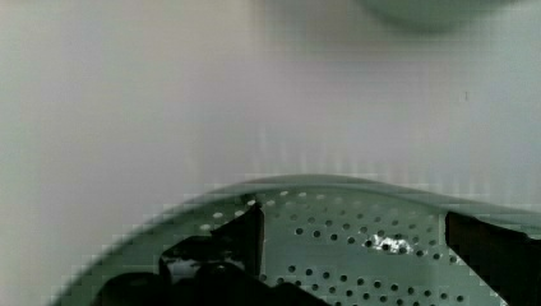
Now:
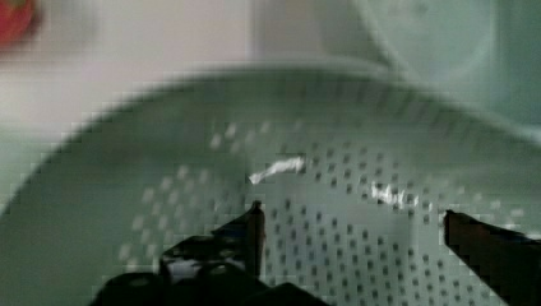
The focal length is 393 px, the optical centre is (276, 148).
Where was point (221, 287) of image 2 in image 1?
on the gripper
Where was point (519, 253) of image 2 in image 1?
on the gripper
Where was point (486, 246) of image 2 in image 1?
on the gripper
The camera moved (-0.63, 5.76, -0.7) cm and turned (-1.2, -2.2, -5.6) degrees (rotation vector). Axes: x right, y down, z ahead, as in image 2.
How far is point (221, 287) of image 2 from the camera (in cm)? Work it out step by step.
In image 1: it moves with the camera, so can't triangulate
Depth ≈ 9.4 cm
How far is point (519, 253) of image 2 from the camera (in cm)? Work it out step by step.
In image 1: it moves with the camera, so can't triangulate
Depth ≈ 12.2 cm
